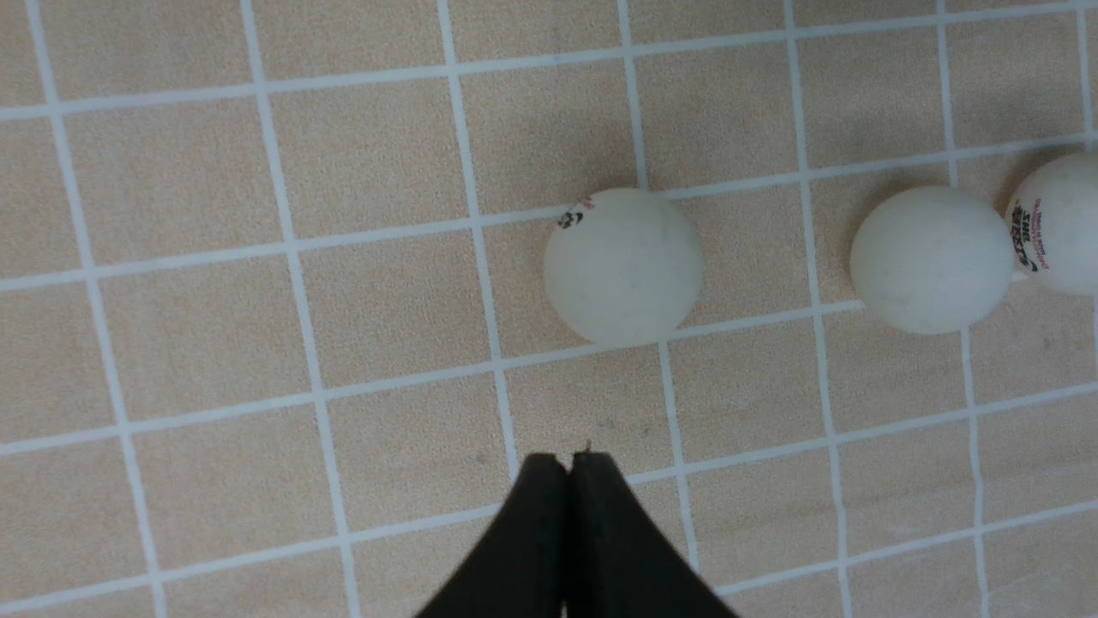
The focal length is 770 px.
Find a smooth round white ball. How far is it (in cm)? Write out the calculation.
Position in the image: (932, 256)
Edge pixels: (932, 187), (932, 333)
Size in the image = 333 - 187 = 146 px
Actual size: about 3.8 cm
Distance from the camera = focal length * actual size / size in the image = 770 * 3.8 / 146 = 20.0 cm
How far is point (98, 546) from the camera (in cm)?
19.4
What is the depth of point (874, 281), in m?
0.20
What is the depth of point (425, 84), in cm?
19.9
